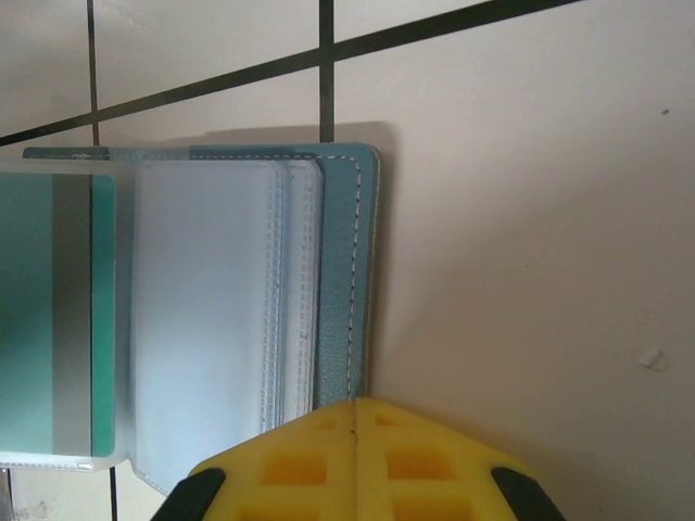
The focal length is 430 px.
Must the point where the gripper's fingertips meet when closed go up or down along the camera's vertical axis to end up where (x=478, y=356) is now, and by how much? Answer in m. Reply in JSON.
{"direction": "up", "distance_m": 0.017}

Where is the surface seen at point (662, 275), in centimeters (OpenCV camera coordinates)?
(4.8, 0.2, 6.4)

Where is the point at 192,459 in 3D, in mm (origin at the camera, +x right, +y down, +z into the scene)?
(-40, 50, 109)

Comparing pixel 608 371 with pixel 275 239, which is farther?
pixel 275 239

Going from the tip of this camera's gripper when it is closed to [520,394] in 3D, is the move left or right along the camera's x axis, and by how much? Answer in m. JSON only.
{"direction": "right", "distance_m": 0.029}

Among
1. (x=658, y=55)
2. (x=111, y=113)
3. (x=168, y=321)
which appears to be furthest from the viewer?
(x=111, y=113)

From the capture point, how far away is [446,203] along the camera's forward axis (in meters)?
0.082

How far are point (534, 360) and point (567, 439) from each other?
0.014m

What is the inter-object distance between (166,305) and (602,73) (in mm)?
103

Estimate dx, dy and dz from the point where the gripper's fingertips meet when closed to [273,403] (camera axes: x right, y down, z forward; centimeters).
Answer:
(-1.9, -0.3, 0.3)

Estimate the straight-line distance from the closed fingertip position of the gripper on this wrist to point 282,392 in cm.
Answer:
1.7

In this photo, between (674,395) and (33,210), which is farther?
(33,210)

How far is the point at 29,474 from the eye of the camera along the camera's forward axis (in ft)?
0.663

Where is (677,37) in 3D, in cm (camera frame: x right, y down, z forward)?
(4.8, -3.3, 6.2)

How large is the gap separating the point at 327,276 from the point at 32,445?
0.352ft

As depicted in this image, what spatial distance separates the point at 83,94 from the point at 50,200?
0.061 meters

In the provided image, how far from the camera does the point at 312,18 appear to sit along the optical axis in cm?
9.6

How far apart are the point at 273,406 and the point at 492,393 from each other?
0.047 meters

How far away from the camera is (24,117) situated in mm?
178

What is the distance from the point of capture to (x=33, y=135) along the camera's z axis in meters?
0.175

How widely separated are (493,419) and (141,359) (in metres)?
0.090

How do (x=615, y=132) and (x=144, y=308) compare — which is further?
(x=144, y=308)

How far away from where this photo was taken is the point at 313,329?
91mm

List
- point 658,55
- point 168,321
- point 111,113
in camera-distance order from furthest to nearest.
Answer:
point 111,113
point 168,321
point 658,55

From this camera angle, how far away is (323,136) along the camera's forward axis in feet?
0.317

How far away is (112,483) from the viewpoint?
160 mm

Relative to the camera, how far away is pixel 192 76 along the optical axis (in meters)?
0.119
